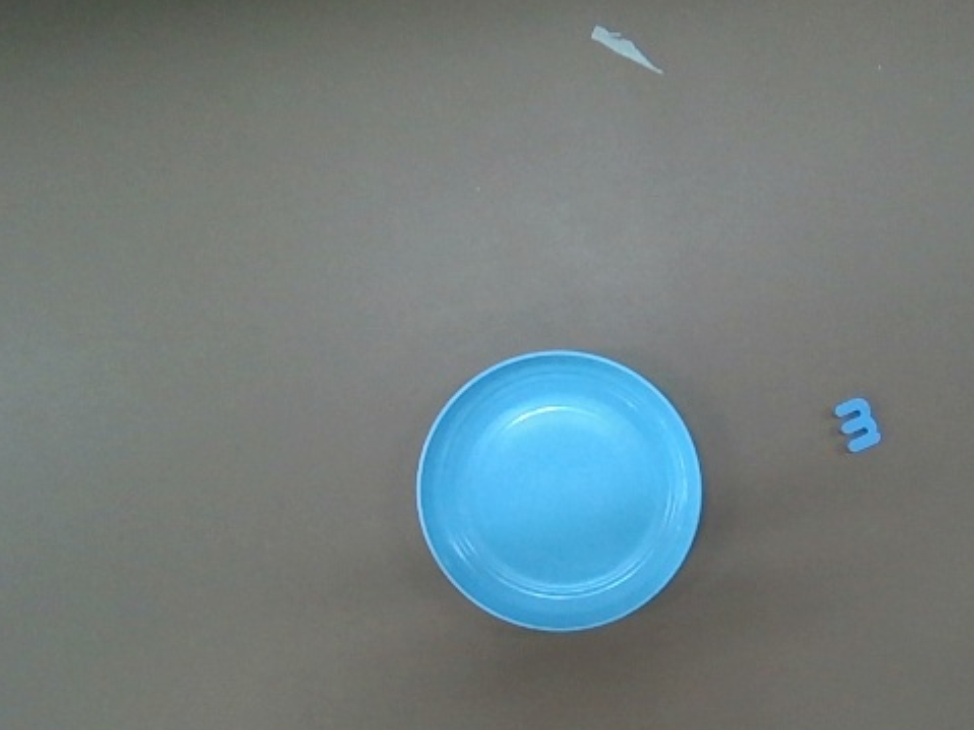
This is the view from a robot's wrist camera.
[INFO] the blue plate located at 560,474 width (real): 19.6 cm
